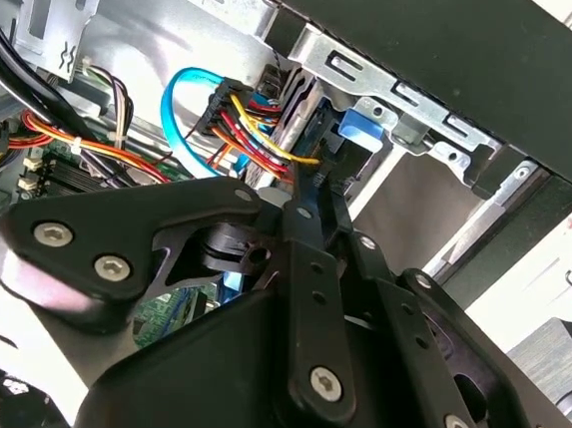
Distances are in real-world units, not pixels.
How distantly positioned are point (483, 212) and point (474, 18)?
74 millimetres

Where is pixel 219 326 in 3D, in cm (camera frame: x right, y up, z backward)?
(-1.3, -2.1, -7.5)

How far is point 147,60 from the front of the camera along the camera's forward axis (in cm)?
28.5

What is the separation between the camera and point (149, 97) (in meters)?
0.300

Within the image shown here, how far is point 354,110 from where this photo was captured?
0.147m

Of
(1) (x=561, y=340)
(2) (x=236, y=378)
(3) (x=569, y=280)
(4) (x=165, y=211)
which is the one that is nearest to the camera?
(2) (x=236, y=378)

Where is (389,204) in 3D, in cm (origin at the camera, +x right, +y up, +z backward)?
(7.2, 0.7, -27.4)

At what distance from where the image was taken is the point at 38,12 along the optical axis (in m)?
0.214

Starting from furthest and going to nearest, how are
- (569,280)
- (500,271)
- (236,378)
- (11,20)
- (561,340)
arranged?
(561,340) > (569,280) > (11,20) > (500,271) > (236,378)

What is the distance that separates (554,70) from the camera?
12.4cm

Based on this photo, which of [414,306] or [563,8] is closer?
[414,306]

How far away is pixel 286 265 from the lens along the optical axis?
92 mm

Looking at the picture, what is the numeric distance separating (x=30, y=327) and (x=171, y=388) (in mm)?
29

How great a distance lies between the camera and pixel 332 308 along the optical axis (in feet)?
0.270

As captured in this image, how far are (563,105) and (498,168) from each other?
0.092ft

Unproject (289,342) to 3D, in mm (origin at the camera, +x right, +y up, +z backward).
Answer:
(1, -23, -70)

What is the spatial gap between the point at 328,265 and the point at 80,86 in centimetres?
27.2

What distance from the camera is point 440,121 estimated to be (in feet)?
0.450

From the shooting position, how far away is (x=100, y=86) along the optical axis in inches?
11.34

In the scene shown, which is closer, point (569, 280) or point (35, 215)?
point (35, 215)

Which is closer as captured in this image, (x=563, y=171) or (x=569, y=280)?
(x=563, y=171)

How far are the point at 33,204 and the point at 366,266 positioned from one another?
82 millimetres

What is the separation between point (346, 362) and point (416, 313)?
31 millimetres
